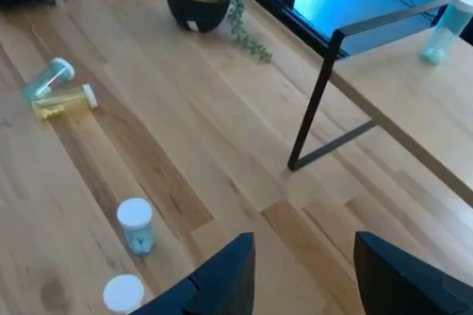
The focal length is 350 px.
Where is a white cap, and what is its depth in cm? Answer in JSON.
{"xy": [125, 291], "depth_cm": 24.4}
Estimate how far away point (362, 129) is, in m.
0.50
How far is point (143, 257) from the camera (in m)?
0.32
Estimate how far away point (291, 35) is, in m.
0.60
